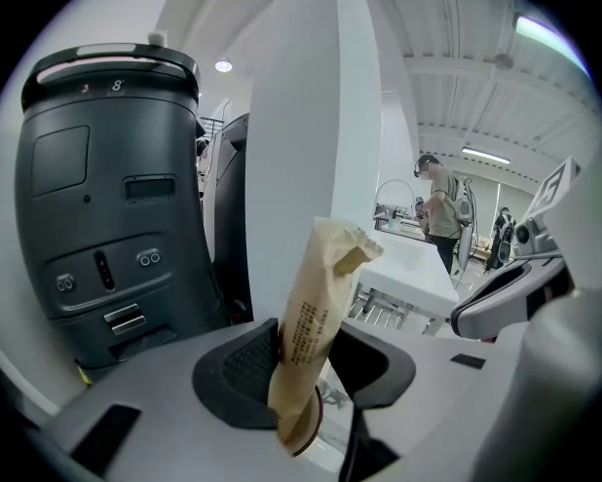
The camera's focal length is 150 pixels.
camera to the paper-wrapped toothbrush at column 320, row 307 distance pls About 6.5 centimetres
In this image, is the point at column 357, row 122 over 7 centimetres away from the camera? Yes
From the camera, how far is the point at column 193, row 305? About 35.6 centimetres
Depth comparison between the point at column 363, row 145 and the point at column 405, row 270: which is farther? The point at column 405, row 270
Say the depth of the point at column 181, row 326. About 32.1 centimetres
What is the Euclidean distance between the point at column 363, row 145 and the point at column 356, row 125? About 4.2 centimetres
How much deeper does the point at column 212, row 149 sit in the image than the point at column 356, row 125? About 46.9 centimetres
